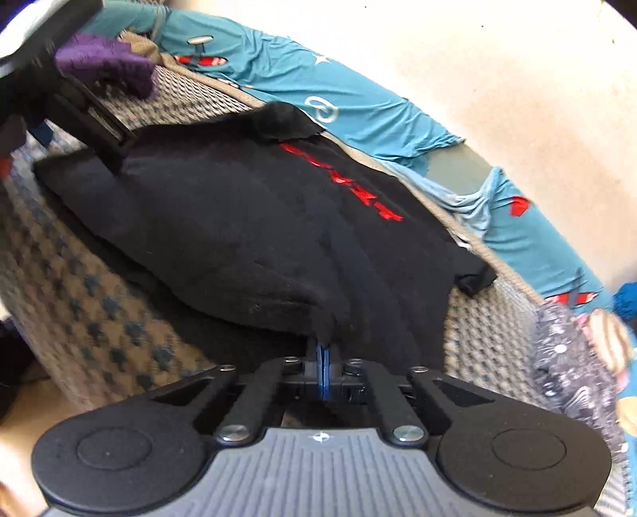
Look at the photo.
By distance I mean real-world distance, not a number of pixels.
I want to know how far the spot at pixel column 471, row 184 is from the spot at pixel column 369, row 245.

Straight line: 374 mm.

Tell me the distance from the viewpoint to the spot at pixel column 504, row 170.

I'd say 588 mm.

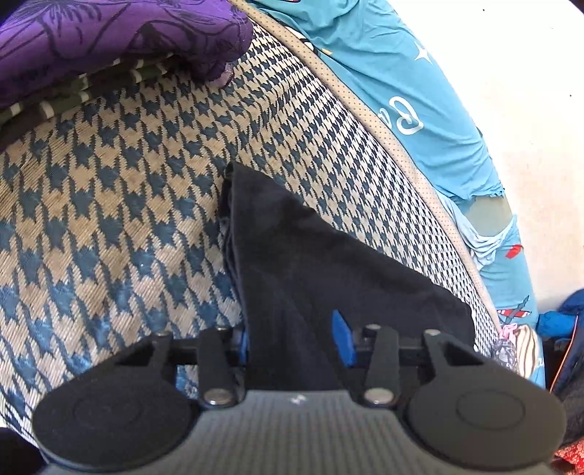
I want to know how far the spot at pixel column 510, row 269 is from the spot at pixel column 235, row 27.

Straight line: 820 mm.

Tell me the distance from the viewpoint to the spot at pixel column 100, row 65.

I'd say 102 mm.

